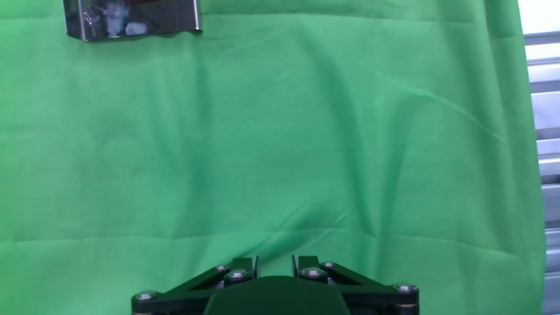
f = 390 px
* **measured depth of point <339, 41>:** 325mm
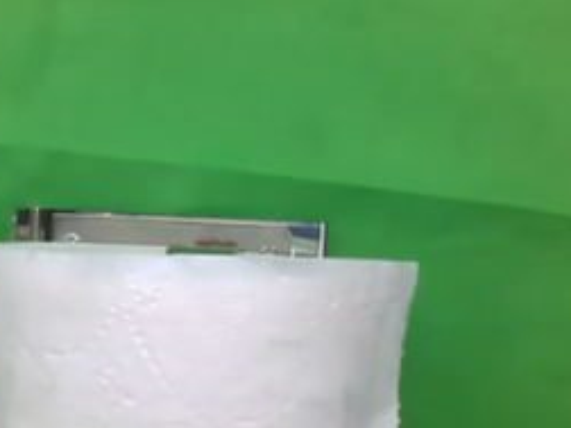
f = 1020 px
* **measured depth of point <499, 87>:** 346mm
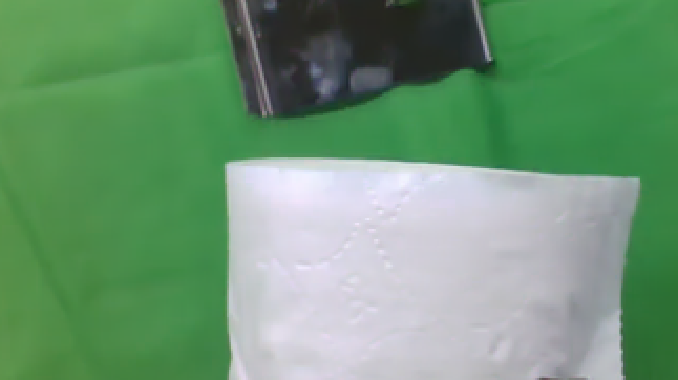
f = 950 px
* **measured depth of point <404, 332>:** 184mm
